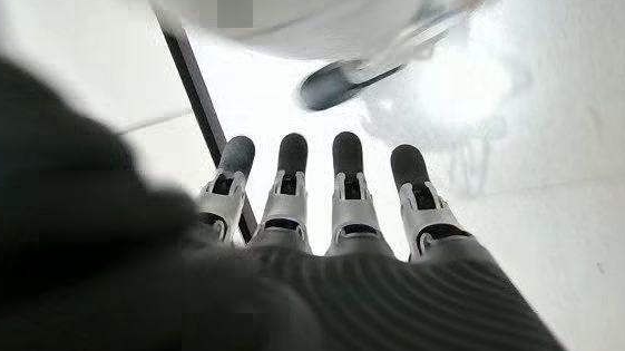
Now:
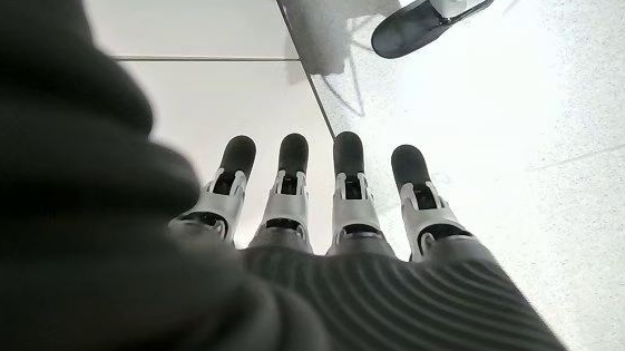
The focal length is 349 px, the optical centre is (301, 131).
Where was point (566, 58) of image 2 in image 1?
[400, 125]
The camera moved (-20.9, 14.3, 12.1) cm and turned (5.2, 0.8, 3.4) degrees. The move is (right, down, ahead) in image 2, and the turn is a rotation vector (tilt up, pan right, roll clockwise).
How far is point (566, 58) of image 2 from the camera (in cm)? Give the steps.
Same point in image 1: (400, 125)
Lens distortion: too large to triangulate
Depth by eye ≈ 52.4 cm
